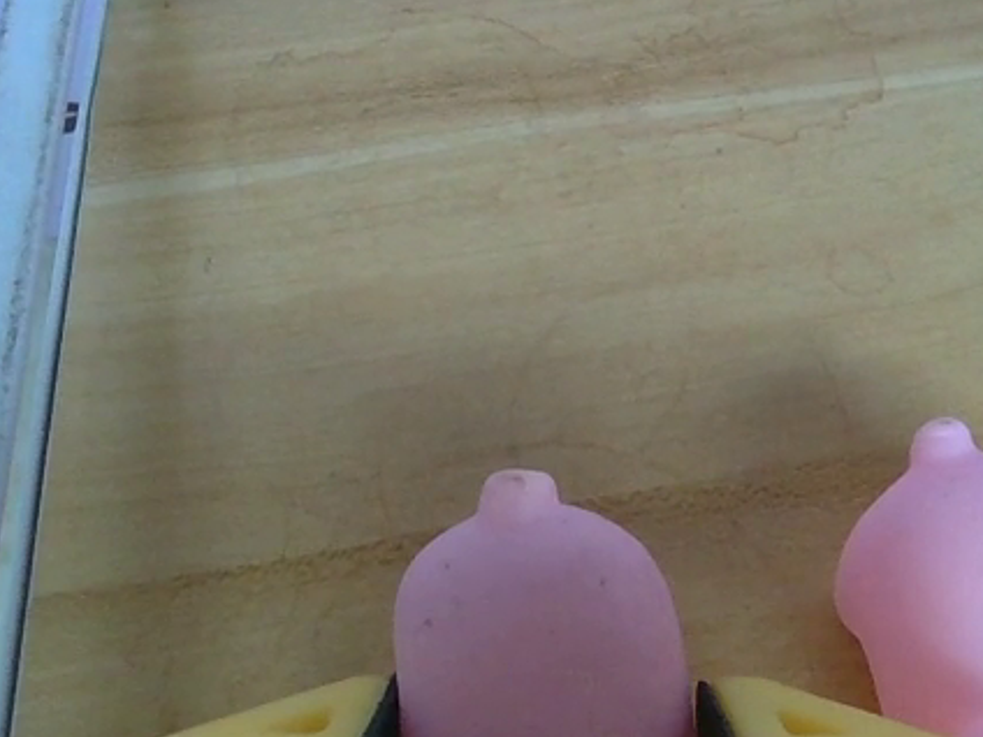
- sideways alignment to the pink pig: Left: 1 mm
